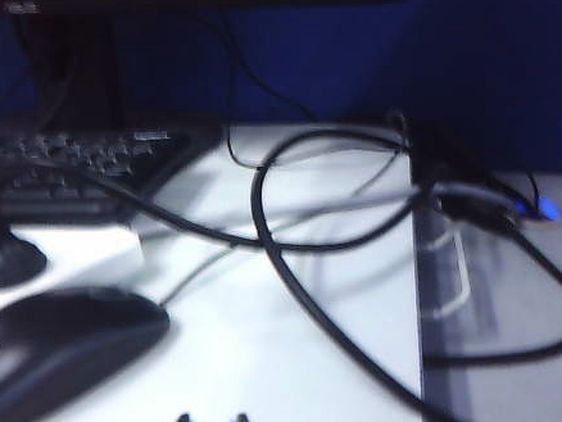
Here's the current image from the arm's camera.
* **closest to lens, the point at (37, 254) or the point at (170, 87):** the point at (37, 254)
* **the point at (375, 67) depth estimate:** 0.575 m
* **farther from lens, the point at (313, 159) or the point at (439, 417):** the point at (313, 159)
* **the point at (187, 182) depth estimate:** 0.483 m
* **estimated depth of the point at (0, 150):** 0.454 m
